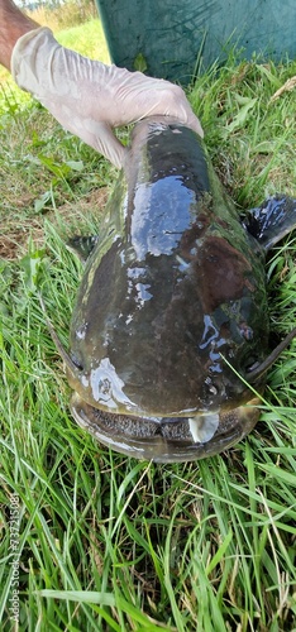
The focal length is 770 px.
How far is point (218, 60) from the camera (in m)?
0.888
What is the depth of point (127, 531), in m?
0.492
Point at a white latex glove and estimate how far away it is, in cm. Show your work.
Position in the image: (92, 91)
Edge pixels: (12, 58), (201, 134)
Size in pixels = sqrt((201 - 12)^2 + (134 - 58)^2) = 204 px
Actual size ≈ 19.0 cm
Depth = focal length * actual size / size in pixels = 770 * 19.0 / 204 = 71.7 cm
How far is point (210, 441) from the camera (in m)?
0.485
